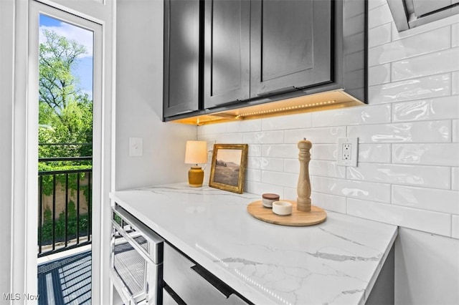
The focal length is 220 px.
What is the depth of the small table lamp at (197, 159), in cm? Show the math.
Edge pixels: (196, 140), (196, 187)
Physical span ≈ 35.3 cm
Span in the image = 187 - 140 = 47 px
Distance = focal length × physical span / span in the image = 220 × 35.3 / 47 = 165.2 cm
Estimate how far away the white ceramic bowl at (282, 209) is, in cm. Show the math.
Edge pixels: (272, 208), (292, 208)
Physical span ≈ 8.4 cm
Span in the image = 292 - 272 = 20 px
Distance = focal length × physical span / span in the image = 220 × 8.4 / 20 = 92.4 cm
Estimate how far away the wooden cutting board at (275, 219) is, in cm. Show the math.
Edge pixels: (247, 210), (326, 215)
Physical span ≈ 33.2 cm
Span in the image = √((326 - 247)² + (215 - 210)²) = 79 px
Distance = focal length × physical span / span in the image = 220 × 33.2 / 79 = 92.5 cm
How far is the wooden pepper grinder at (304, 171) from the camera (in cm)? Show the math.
Edge pixels: (304, 138), (303, 211)
Physical span ≈ 33.1 cm
Span in the image = √((304 - 303)² + (211 - 138)²) = 73 px
Distance = focal length × physical span / span in the image = 220 × 33.1 / 73 = 99.8 cm
